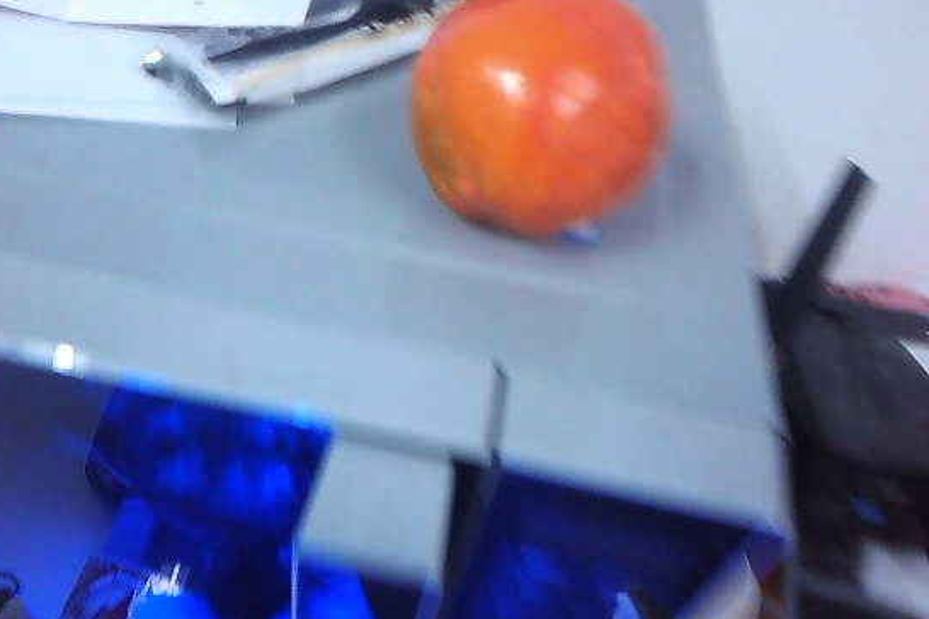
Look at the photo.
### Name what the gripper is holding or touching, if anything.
Nothing that can be seen

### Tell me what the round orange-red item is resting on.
A grey flat surface

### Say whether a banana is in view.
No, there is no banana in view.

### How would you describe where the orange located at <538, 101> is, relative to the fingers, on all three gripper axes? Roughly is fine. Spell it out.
forty-four millimetres right, nineteen millimetres up, one hundred thirty-seven millimetres forward

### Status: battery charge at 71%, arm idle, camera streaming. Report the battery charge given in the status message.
71%

